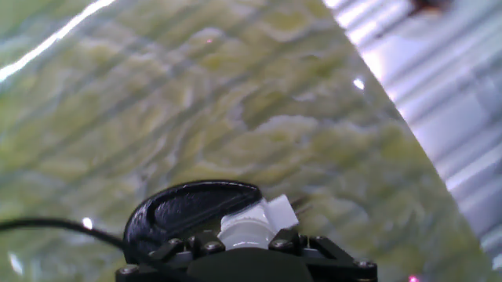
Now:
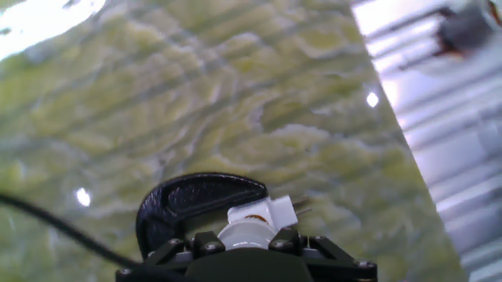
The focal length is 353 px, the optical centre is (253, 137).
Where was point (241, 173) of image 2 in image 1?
[230, 177]
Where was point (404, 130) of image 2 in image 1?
[396, 103]
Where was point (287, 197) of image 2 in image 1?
[283, 196]
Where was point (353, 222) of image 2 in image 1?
[358, 214]
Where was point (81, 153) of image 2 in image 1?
[56, 182]
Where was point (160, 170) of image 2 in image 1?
[143, 186]
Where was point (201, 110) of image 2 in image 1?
[176, 117]
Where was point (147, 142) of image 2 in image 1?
[123, 160]
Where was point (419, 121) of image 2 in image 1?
[410, 90]
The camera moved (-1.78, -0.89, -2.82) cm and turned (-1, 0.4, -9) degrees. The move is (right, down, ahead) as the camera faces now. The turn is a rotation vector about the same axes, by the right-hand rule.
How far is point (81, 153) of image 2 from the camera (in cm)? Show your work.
Match in image 1: (56, 182)
Lens distortion: small
Without the rotation = (56, 182) rotated by (1, -0.4, 9) degrees = (49, 144)
Parallax in x = 49 - 81 = -32 px
Pixels from centre = 49 - 253 = -204 px
Depth = (focal length × move right - pixels from centre × move ahead) / parallax = (353 × (-1.78) - (-204) × (-2.82)) / (-32) = (-628.34 - 575.28) / (-32) = -1203.62 / (-32) = 37.6 cm
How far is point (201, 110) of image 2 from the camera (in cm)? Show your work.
Match in image 1: (176, 117)
Lens distortion: small
Without the rotation = (176, 117) rotated by (1, -0.4, 9) degrees = (178, 99)
Parallax in x = 178 - 201 = -23 px
Pixels from centre = 178 - 253 = -75 px
Depth = (focal length × move right - pixels from centre × move ahead) / parallax = (353 × (-1.78) - (-75) × (-2.82)) / (-23) = (-628.34 - 211.5) / (-23) = -839.84 / (-23) = 36.5 cm
